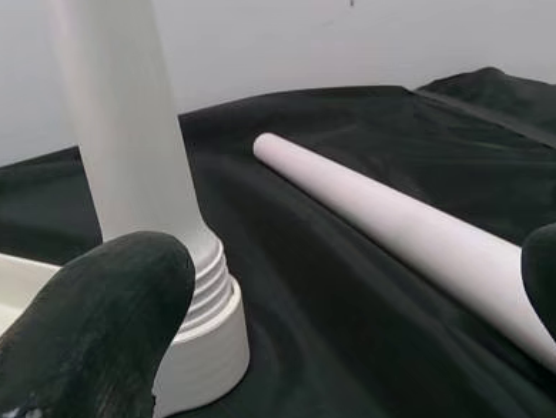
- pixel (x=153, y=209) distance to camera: 23.4 centimeters.
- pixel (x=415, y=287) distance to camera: 29.8 centimeters.
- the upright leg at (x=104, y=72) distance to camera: 21.3 centimeters.
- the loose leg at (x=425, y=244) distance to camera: 29.7 centimeters.
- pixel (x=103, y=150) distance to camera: 22.4 centimeters.
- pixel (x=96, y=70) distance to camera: 21.3 centimeters.
